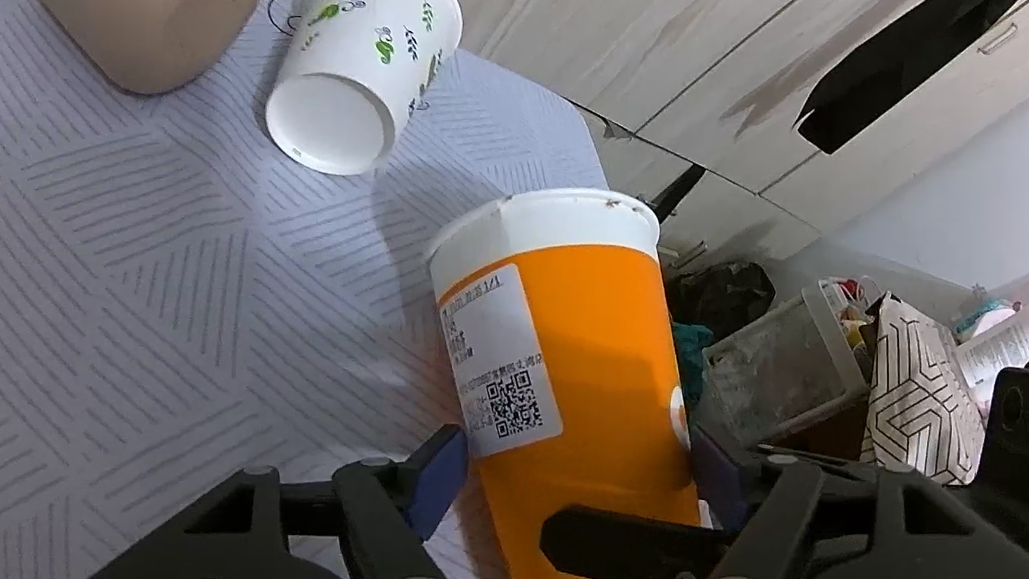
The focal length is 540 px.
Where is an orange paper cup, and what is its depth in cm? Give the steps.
Location: (549, 282)
Endpoints: (462, 407), (675, 359)
Size in the image = sqrt((675 - 462)^2 + (407 - 359)^2) = 218 px
Physical size: about 6.2 cm
Depth = focal length * physical size / size in the image = 540 * 6.2 / 218 = 15.4 cm
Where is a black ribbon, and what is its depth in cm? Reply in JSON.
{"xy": [918, 44], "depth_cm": 50.6}
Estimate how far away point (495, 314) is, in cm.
14.5
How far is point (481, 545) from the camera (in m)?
0.165
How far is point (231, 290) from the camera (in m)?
0.145
